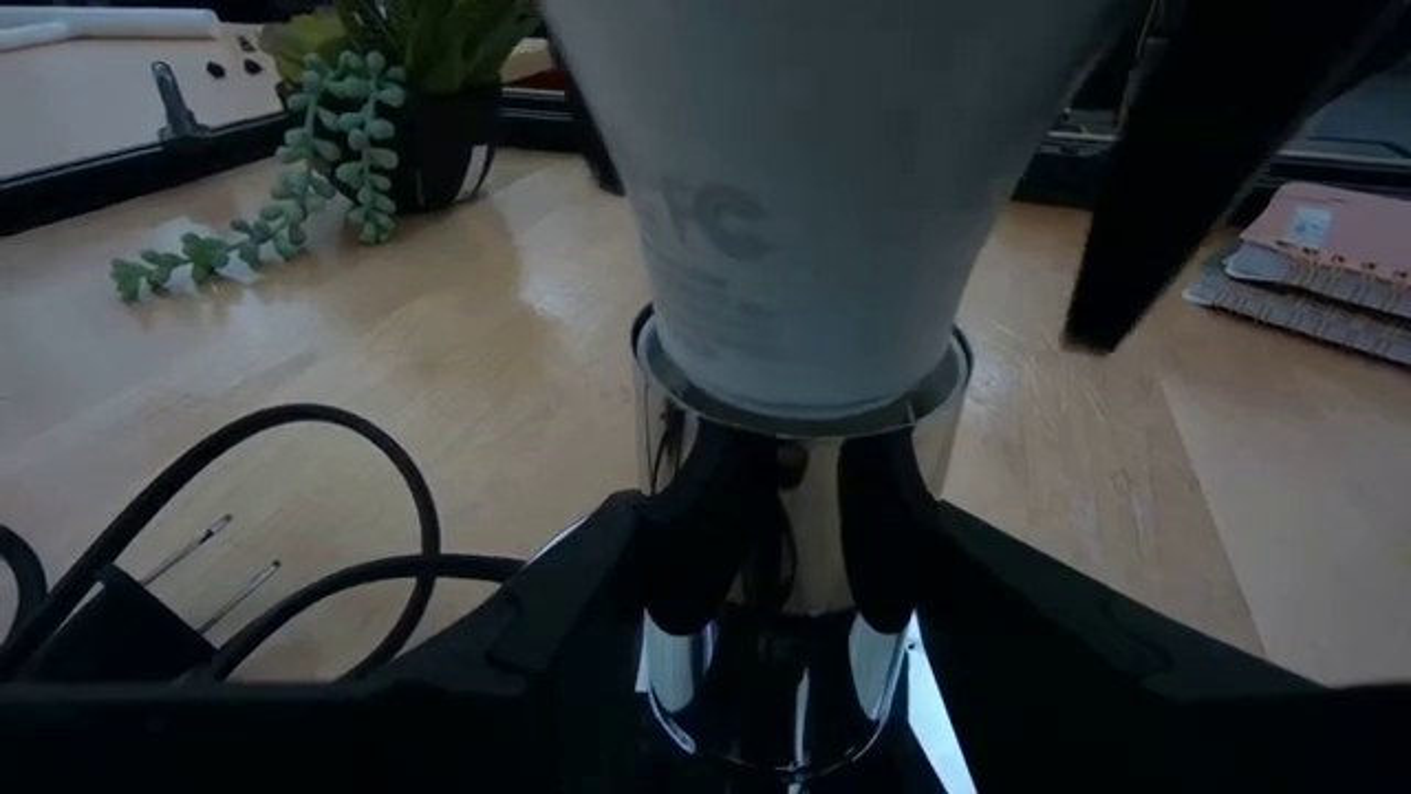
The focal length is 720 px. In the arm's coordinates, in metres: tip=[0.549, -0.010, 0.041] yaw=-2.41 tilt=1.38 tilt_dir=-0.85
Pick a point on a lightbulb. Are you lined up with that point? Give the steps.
Lightbulb: pixel (805, 201)
Spot straight below the gripper: (755, 702)
Offset right in the image ≈ -0.005 m (as if seen from straight overhead; perspective puts the point's pixel right of the landing spot)
Offset up in the image ≈ -0.021 m (as if seen from straight overhead; perspective puts the point's pixel above the landing spot)
Image right, in the arm's axes = (cos(yaw), sin(yaw)) = (cos(-2.41), sin(-2.41)) = (-0.744, -0.668)
Image up, in the arm's axes = (-sin(yaw), cos(yaw)) = (0.668, -0.744)
Move = offset right × image right + offset up × image up = -0.005 × (-0.744, -0.668) + (-0.021) × (0.668, -0.744) = (-0.010, 0.019) m
New position = tip + move = (0.549, -0.010) + (-0.010, 0.019) = (0.539, 0.009) m
Distance to move = √((-0.010)² + 0.019²) = 0.021 m
Lined up (within 0.02 m)? 0.021 ≥ 0.02, so no
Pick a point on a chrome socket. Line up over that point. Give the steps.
Chrome socket: pixel (777, 583)
Spot straight below the gripper: (755, 702)
Offset right in the image ≈ -0.003 m
Offset up in the image ≈ -0.020 m (as if seen from straight overhead; perspective puts the point's pixel above the landing spot)
Image right, in the arm's axes = (cos(yaw), sin(yaw)) = (cos(-2.41), sin(-2.41)) = (-0.744, -0.668)
Image up, in the arm's axes = (-sin(yaw), cos(yaw)) = (0.668, -0.744)
Move = offset right × image right + offset up × image up = -0.003 × (-0.744, -0.668) + (-0.020) × (0.668, -0.744) = (-0.011, 0.017) m
New position = tip + move = (0.549, -0.010) + (-0.011, 0.017) = (0.538, 0.007) m
Distance to move = √((-0.011)² + 0.017²) = 0.02025 m
Already lined up (within 0.02 m)? 0.02025 ≥ 0.02, so no
